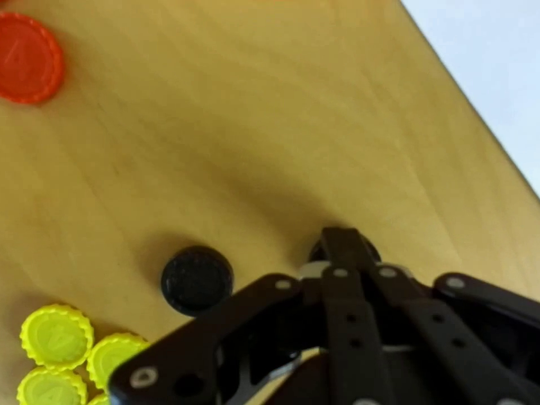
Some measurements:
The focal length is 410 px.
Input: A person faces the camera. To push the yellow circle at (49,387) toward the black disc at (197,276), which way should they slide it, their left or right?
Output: left
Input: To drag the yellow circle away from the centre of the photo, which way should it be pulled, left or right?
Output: left
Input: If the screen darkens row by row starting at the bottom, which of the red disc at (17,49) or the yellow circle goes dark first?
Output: the yellow circle
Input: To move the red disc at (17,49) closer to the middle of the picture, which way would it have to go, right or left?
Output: right
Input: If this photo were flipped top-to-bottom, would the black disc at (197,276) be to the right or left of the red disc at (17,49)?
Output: right
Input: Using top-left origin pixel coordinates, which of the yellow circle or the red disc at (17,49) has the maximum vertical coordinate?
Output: the yellow circle
